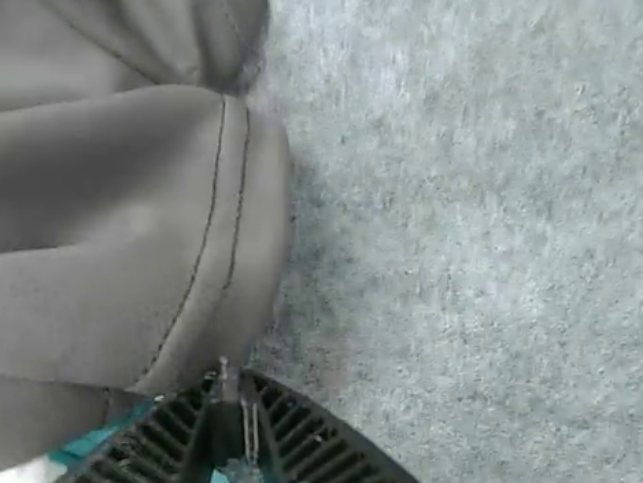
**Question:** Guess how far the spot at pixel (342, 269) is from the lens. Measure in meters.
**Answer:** About 0.204 meters.

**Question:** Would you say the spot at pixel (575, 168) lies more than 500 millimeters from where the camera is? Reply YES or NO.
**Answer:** NO

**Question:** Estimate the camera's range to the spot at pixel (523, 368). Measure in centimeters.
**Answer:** 21.5 centimeters or so.

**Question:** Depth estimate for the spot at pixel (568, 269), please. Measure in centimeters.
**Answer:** Estimated at 21.0 centimeters.

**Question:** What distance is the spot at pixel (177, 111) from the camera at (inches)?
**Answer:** Depth: 5.6 inches.

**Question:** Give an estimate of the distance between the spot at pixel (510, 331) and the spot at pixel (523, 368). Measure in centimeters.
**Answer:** Estimated: 1.4 centimeters.

